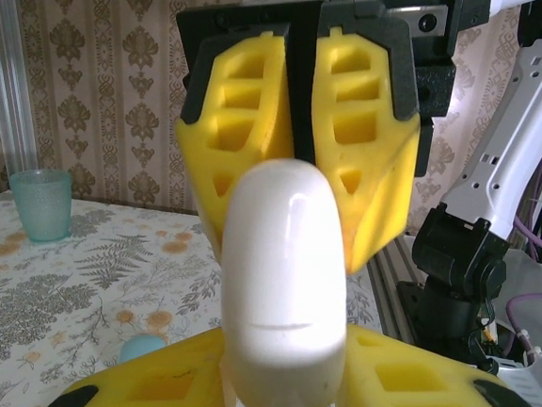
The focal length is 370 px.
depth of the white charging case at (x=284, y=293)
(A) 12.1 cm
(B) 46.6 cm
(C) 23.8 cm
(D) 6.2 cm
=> D
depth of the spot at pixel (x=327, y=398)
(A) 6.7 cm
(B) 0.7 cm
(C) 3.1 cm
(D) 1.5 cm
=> A
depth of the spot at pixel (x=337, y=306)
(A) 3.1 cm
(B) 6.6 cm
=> B
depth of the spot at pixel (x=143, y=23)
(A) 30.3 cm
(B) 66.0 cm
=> B
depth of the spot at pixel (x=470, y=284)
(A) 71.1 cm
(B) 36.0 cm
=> B
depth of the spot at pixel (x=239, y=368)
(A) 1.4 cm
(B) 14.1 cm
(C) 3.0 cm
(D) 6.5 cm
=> D
